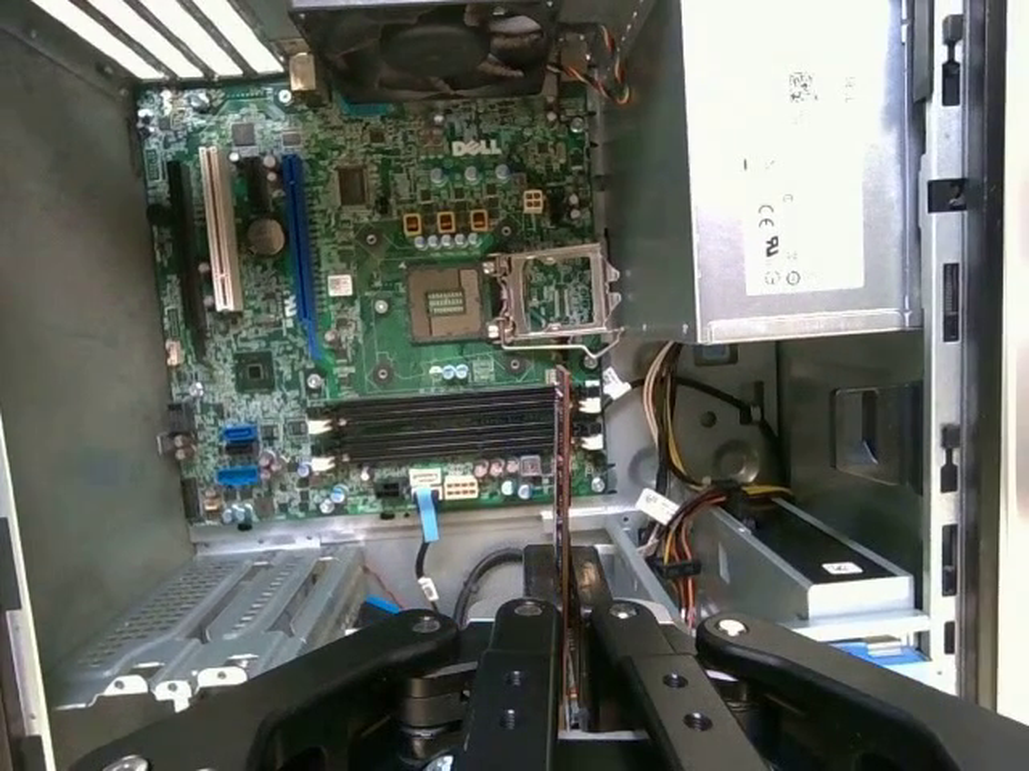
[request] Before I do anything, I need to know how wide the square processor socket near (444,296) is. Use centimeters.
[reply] approximately 4.2 centimetres
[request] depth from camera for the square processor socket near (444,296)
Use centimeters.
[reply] approximately 35.8 centimetres
